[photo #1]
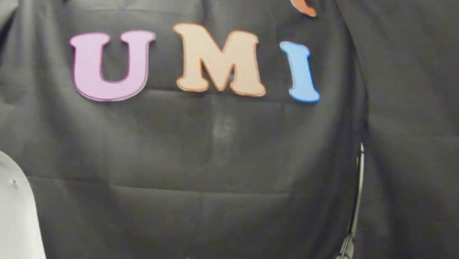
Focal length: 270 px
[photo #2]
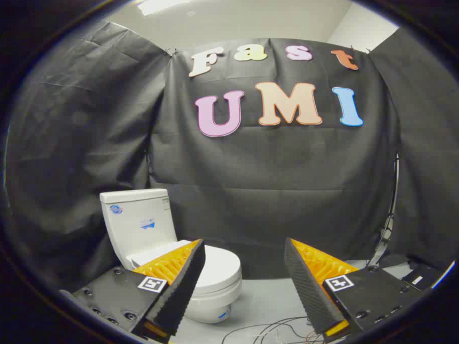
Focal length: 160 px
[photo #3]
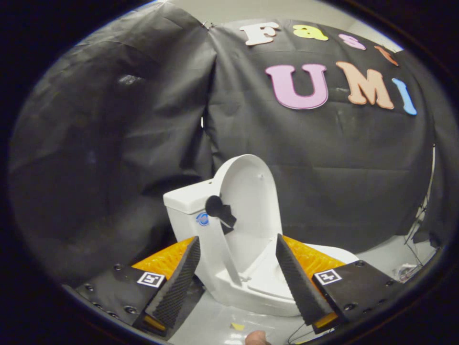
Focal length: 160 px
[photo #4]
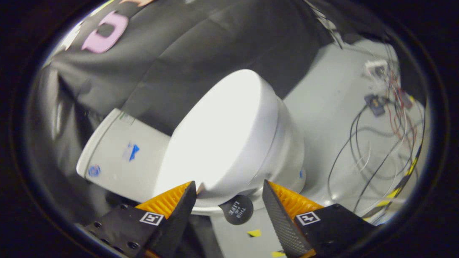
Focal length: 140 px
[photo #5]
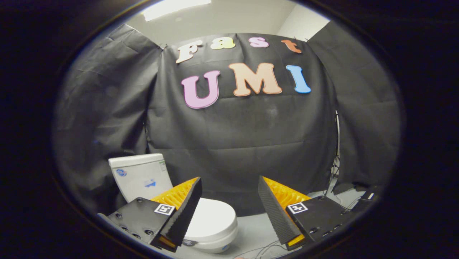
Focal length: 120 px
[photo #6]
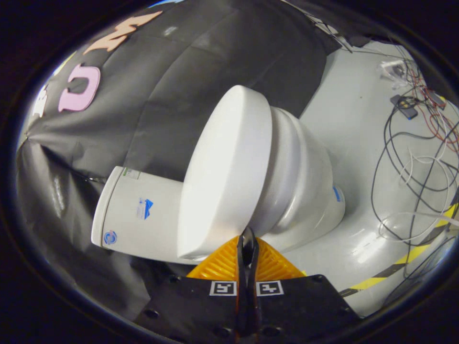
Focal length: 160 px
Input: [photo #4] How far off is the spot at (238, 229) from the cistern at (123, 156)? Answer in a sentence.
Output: Between the cistern at (123, 156) and the spot at (238, 229), the distance is 50.5 cm.
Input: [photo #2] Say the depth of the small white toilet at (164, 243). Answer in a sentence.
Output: The small white toilet at (164, 243) appears at a camera distance of 68.2 cm.
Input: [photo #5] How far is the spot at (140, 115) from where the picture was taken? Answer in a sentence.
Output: Seen from the camera, the spot at (140, 115) lies at a depth of 67.3 cm.
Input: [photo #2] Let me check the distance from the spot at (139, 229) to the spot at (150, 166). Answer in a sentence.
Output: As the crow flies, the spot at (139, 229) to the spot at (150, 166) is 50.0 cm.
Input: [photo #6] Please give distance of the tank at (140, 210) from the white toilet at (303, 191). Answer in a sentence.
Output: The distance separating the tank at (140, 210) and the white toilet at (303, 191) is roughly 46.1 cm.
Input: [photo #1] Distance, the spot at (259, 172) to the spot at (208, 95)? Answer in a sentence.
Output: The spot at (259, 172) and the spot at (208, 95) are 34.6 cm apart.
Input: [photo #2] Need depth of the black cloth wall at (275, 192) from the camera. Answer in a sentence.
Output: The camera depth at the black cloth wall at (275, 192) is 79.5 cm.
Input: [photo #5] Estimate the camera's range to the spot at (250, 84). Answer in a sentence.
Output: By my estimate, the spot at (250, 84) is 71.9 cm from the camera.
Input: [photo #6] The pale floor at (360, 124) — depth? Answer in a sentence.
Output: The distance between the lens and the pale floor at (360, 124) is 34.2 cm.
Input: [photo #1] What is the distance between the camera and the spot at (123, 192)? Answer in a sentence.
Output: In camera coordinates, the spot at (123, 192) has a depth of 77.8 cm.
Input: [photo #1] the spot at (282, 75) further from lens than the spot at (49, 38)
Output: Yes.
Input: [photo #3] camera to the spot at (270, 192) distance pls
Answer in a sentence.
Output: Looking through the camera, the spot at (270, 192) is about 49.6 cm away.
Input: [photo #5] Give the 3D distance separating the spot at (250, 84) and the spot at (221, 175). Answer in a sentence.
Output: The actual distance between the spot at (250, 84) and the spot at (221, 175) is close to 71.7 cm.
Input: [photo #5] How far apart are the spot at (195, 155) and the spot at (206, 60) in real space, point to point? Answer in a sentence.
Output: The direct distance between the spot at (195, 155) and the spot at (206, 60) works out to 83.2 cm.
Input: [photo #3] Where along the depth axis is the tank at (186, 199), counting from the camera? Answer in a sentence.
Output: From where the picture was taken, the tank at (186, 199) is about 33.9 cm away.
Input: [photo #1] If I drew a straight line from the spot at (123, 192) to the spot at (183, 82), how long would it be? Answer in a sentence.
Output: Taking depth into account, the spot at (123, 192) and the spot at (183, 82) are 46.2 cm apart.
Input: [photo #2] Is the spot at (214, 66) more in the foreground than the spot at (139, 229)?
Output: No.
